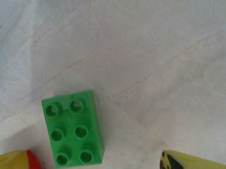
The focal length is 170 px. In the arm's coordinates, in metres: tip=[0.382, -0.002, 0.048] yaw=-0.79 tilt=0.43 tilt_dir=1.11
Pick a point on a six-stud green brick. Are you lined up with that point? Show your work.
Six-stud green brick: pixel (72, 129)
Where the gripper would land: (98, 148)
Gap right in the image ≈ -0.016 m
Gap up in the image ≈ 0.012 m
Image right, in the arm's axes = (cos(yaw), sin(yaw)) = (cos(-0.79), sin(-0.79)) = (0.704, -0.710)
Image up, in the arm's axes = (-sin(yaw), cos(yaw)) = (0.710, 0.704)
Move = gap right × image right + gap up × image up = -0.016 × (0.704, -0.710) + 0.012 × (0.710, 0.704) = (-0.003, 0.020) m
New position = tip + move = (0.382, -0.002) + (-0.003, 0.020) = (0.379, 0.018) m
Distance to move = √((-0.003)² + 0.020²) = 0.02022 m
Lined up (within 0.02 m)? 0.02022 ≥ 0.02, so no
